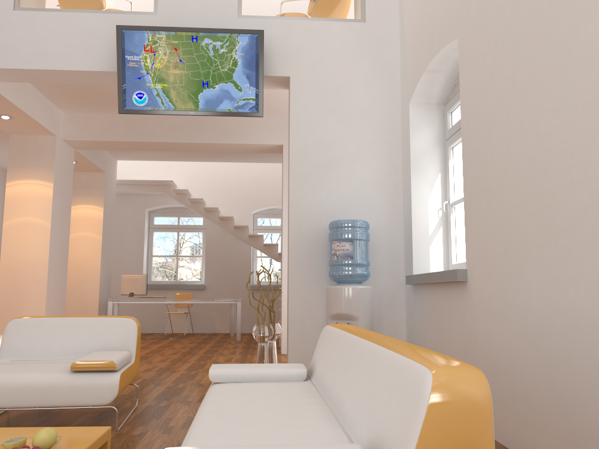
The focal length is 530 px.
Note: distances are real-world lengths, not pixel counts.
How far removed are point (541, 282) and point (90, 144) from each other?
6895 mm

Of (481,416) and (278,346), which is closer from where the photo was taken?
(481,416)

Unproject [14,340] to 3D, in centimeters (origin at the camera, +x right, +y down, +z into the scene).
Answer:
(-199, 80, 369)

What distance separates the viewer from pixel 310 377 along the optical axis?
115 inches

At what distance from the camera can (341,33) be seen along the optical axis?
5401 millimetres

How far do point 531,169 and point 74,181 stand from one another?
8.62 m

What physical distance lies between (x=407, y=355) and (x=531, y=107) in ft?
5.67

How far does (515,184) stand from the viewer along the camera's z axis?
9.31 feet

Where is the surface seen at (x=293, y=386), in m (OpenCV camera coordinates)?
(-0.03, 0.82, 2.70)

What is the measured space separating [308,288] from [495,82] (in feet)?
8.66

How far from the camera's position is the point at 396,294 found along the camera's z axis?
509cm

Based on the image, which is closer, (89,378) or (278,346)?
(89,378)

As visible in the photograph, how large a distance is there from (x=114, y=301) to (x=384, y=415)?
8.61 meters

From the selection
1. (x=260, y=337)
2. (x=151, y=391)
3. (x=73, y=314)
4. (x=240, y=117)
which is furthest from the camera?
(x=73, y=314)

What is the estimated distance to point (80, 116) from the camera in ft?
25.0

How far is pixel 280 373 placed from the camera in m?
2.86

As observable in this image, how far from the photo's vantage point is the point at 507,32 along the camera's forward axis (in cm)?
295

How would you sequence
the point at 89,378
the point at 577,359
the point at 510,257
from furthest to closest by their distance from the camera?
1. the point at 89,378
2. the point at 510,257
3. the point at 577,359

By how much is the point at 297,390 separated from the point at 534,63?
1997 millimetres

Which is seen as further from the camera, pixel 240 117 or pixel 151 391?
pixel 240 117

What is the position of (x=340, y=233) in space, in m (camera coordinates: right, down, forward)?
(0.37, 0.08, 4.71)

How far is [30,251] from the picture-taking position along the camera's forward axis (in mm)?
7132

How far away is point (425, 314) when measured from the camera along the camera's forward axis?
174 inches
